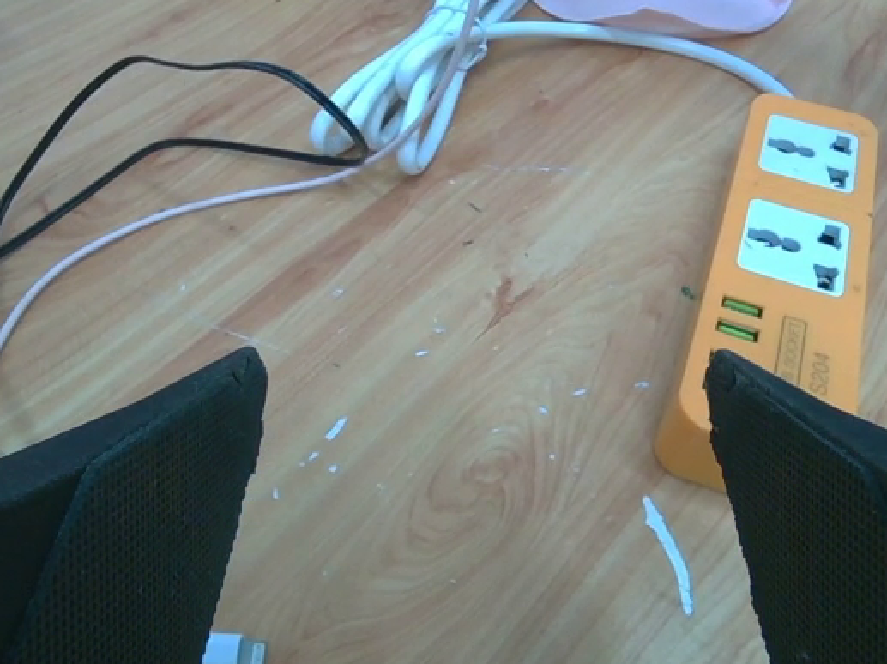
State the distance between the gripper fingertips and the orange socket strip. 12.4 centimeters
